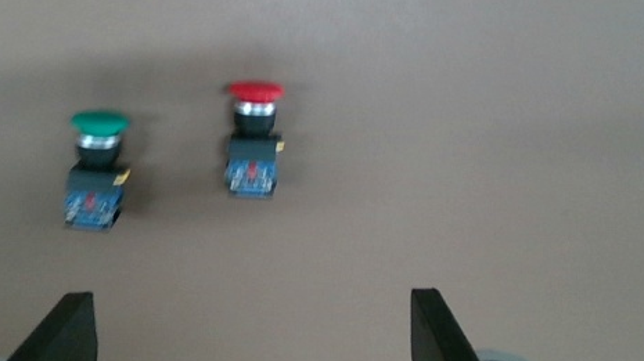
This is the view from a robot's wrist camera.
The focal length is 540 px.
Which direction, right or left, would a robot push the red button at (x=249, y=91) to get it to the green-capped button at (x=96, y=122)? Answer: left
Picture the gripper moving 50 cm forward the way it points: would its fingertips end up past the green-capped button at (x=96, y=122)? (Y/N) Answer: Y.
